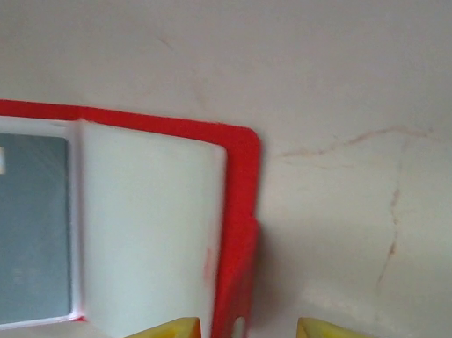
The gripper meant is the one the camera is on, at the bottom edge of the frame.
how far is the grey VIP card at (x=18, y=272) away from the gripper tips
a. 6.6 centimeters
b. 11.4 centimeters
b. 11.4 centimeters
